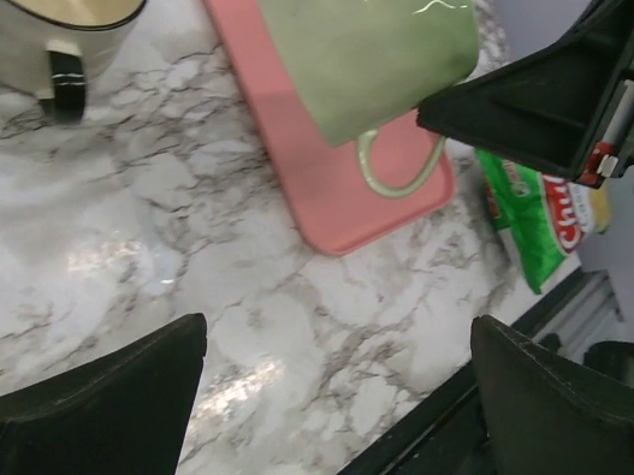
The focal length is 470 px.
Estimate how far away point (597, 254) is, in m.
0.757
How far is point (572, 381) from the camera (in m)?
0.090
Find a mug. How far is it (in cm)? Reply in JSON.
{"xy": [368, 43], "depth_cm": 20.9}
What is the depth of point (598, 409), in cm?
7.6
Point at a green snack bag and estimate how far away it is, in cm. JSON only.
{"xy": [544, 213], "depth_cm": 51.9}
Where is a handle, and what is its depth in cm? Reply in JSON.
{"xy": [63, 104], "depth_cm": 22.9}
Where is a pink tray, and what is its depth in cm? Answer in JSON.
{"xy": [338, 215], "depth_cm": 42.0}
